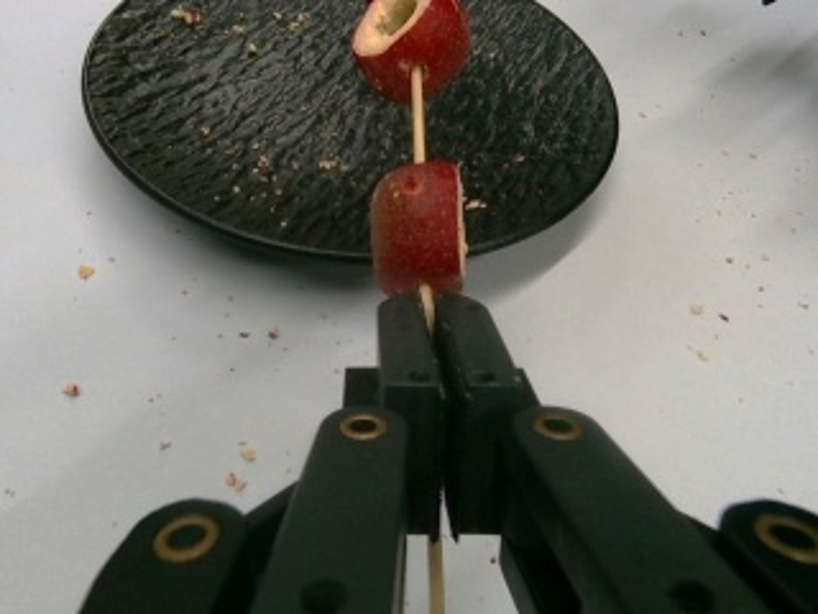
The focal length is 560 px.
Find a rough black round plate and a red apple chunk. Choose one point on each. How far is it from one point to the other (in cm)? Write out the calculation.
Rough black round plate: pixel (244, 124), depth ≈ 21.1 cm
Red apple chunk: pixel (417, 223), depth ≈ 9.8 cm
Offset across the image ≈ 7.9 cm
Depth offset = 21.1 − 9.8 = 11.3 cm
Total distance = √(offset across the image² + depth offset²) = √(7.9² + 11.3²) = 13.8 cm
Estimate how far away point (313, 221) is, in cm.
17.7
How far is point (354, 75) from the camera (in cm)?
24.0
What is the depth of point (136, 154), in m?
0.182
